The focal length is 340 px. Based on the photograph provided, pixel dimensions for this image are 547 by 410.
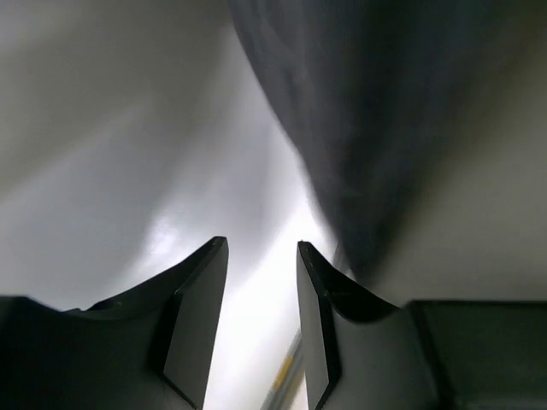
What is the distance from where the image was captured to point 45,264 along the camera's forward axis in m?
0.194

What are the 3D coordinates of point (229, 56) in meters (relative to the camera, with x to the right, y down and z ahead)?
(-0.041, -0.142, 0.314)

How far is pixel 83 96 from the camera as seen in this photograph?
212 mm

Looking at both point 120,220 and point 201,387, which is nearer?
point 201,387

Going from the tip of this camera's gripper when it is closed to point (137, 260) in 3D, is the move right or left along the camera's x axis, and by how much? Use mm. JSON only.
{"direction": "left", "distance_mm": 92}

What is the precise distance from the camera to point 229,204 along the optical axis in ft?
1.023

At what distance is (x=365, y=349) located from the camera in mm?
49

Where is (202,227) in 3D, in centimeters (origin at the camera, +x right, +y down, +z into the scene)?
(-6.0, 1.7, 28.7)

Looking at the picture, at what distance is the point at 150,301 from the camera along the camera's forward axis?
0.078 m

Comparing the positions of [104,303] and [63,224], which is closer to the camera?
[104,303]

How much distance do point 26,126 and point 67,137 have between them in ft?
0.070

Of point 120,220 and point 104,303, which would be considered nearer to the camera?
point 104,303

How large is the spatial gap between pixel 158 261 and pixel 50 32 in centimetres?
16.2

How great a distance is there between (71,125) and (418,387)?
0.766ft

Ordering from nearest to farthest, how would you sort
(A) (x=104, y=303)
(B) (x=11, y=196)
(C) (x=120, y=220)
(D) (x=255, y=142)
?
(A) (x=104, y=303) → (B) (x=11, y=196) → (C) (x=120, y=220) → (D) (x=255, y=142)

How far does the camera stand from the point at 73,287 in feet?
0.675

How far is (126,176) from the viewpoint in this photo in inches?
9.21

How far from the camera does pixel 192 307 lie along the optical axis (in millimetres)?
90

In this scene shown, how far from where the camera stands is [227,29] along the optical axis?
1.022 feet

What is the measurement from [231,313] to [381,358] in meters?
0.288

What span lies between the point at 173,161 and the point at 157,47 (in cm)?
8.7

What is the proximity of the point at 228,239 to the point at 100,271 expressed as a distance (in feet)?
0.385

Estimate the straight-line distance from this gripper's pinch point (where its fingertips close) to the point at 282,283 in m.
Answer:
0.237

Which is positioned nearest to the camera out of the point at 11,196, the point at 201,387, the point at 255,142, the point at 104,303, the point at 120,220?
the point at 104,303

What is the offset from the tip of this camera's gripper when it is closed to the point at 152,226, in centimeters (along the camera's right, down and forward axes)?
(-8.4, -0.3, 10.0)

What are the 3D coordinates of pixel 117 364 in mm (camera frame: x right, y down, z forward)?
(-26, 26, 55)

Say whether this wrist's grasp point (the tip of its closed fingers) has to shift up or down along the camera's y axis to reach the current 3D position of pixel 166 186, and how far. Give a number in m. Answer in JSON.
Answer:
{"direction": "up", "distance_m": 0.033}
